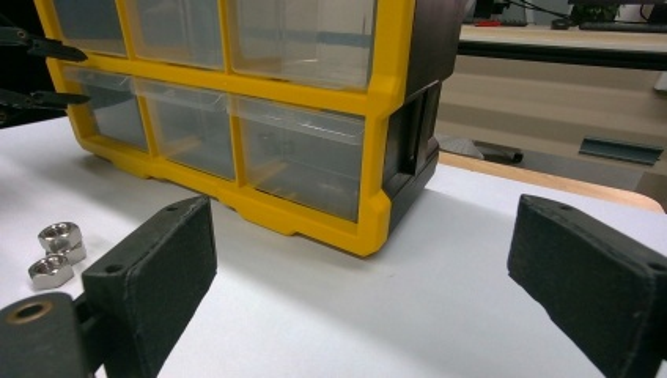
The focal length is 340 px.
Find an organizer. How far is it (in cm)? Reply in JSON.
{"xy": [263, 104], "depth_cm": 24.2}
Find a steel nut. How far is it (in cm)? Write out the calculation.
Location: (49, 271)
Opposite edges: (45, 258), (56, 286)
Span in pixels = sqrt((56 - 45)^2 + (286 - 258)^2) = 30 px
True span ≈ 2.0 cm
Depth = focal length * true span / span in pixels = 340 * 2.0 / 30 = 22.7 cm
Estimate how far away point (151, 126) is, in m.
0.337
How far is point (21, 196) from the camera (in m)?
0.323
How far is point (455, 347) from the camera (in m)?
0.189
